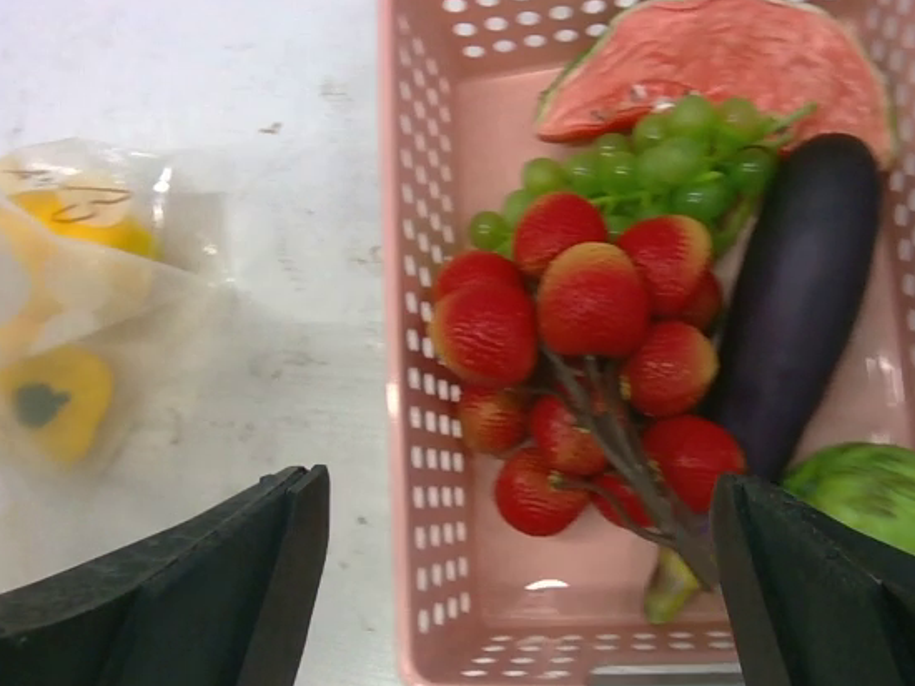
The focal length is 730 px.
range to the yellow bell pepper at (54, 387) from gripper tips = 281mm
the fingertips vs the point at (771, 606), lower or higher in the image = higher
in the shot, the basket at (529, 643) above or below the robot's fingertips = below
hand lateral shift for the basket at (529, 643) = 2mm to the right
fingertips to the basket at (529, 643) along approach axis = 27mm
